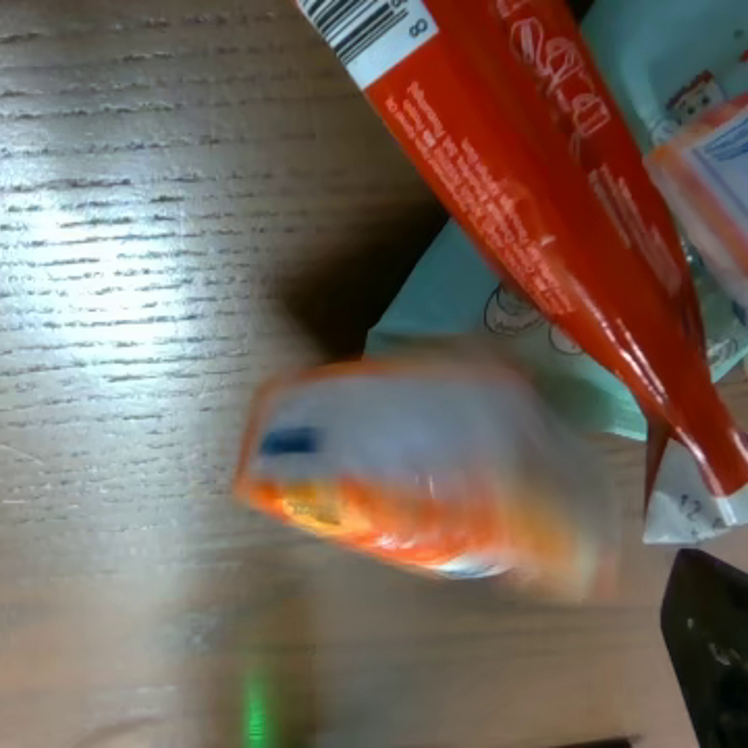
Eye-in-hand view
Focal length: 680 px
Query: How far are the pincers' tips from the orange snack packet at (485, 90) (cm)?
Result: 7.7 centimetres.
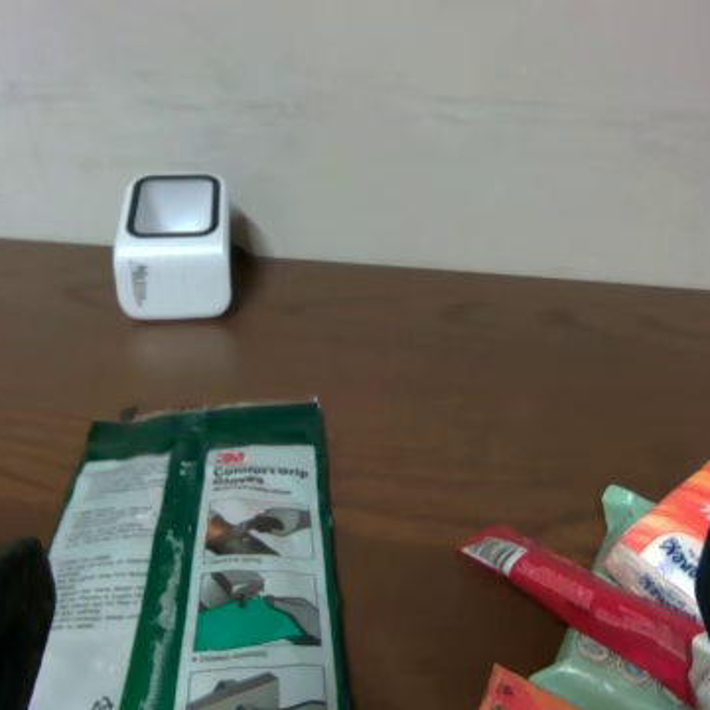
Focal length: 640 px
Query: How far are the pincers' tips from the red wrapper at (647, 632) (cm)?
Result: 19.6 centimetres.
